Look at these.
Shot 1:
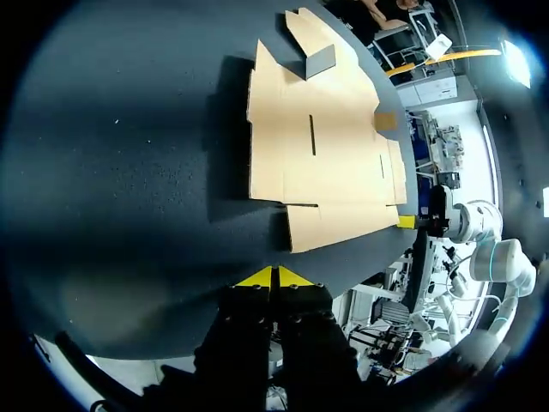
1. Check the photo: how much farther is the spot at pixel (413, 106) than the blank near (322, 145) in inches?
110.3
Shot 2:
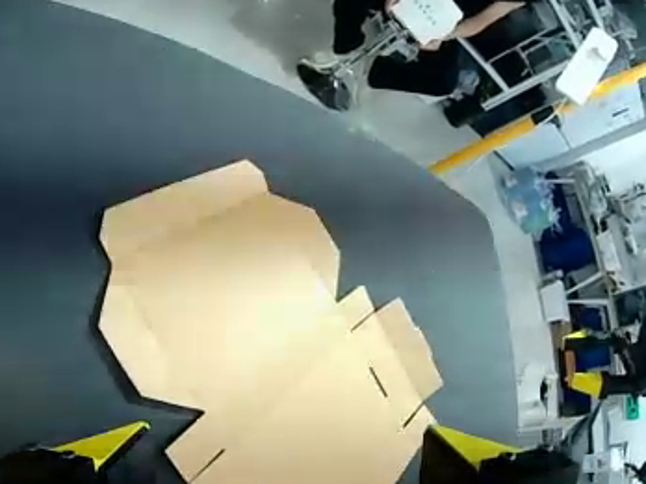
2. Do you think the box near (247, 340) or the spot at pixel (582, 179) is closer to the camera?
box near (247, 340)
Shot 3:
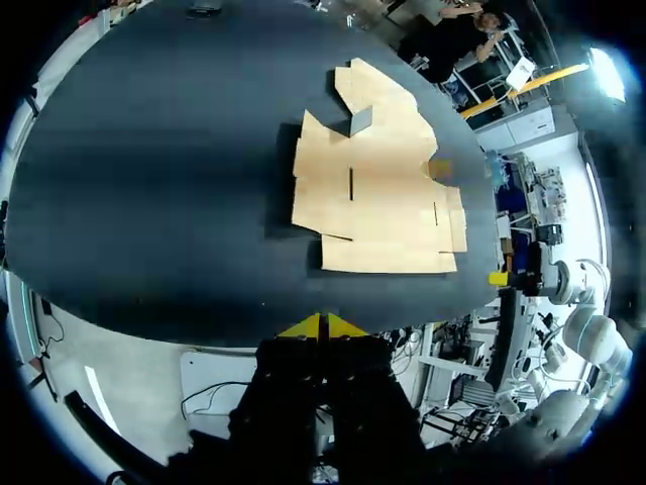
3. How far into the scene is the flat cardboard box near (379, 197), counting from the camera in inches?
10.7
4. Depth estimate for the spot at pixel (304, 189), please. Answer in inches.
8.4
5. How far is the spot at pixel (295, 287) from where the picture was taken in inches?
7.9
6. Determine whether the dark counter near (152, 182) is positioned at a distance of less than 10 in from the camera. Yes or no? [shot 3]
Yes
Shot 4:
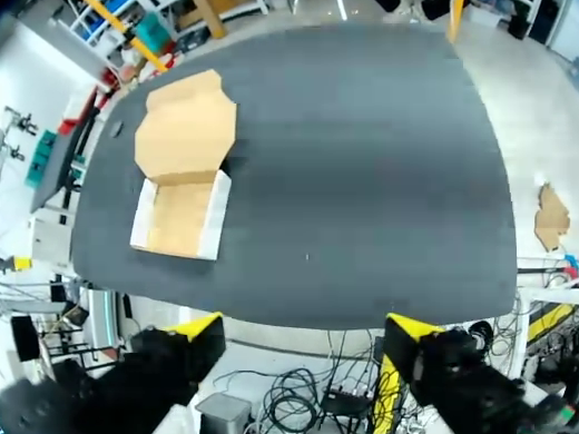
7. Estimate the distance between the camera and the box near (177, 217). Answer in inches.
16.4
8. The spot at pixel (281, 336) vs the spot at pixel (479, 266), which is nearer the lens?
spot at pixel (479, 266)
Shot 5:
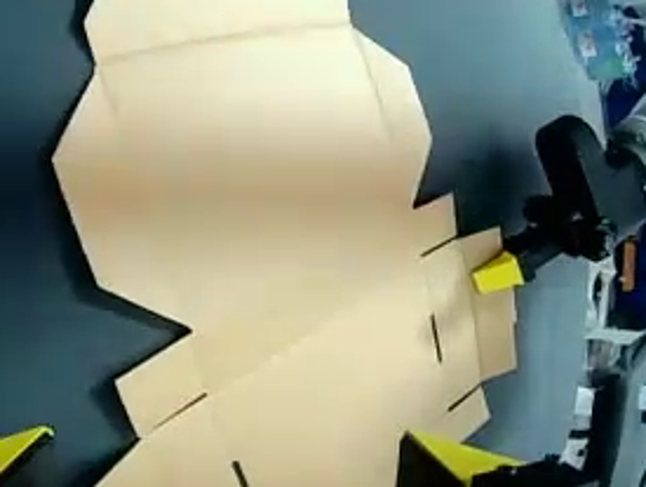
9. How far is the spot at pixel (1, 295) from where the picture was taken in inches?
7.0
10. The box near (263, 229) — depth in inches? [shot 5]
10.7
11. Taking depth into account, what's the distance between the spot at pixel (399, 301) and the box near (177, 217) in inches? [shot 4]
16.1
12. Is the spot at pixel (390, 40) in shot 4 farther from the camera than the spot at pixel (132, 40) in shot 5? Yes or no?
Yes
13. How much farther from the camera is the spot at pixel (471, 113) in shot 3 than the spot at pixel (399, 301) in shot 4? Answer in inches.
22.0
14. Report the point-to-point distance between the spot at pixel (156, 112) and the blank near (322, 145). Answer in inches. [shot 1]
5.9
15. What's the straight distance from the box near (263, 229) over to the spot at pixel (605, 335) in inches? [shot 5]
94.1
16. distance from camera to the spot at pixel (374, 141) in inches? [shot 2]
23.8
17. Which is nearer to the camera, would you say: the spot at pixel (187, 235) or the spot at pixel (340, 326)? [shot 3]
spot at pixel (340, 326)
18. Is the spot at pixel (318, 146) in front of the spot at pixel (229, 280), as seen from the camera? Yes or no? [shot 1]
No
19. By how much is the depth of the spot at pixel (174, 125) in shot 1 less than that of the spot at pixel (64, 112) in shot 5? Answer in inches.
4.1
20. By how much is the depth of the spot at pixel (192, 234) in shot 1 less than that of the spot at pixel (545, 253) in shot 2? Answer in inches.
151.9
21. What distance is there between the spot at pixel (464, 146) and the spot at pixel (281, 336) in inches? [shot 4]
41.3
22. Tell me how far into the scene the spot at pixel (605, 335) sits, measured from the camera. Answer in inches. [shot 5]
83.9
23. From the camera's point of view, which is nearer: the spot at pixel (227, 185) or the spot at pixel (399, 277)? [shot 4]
spot at pixel (399, 277)
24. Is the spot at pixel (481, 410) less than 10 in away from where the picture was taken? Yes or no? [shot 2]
No
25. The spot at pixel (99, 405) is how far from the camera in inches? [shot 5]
8.1
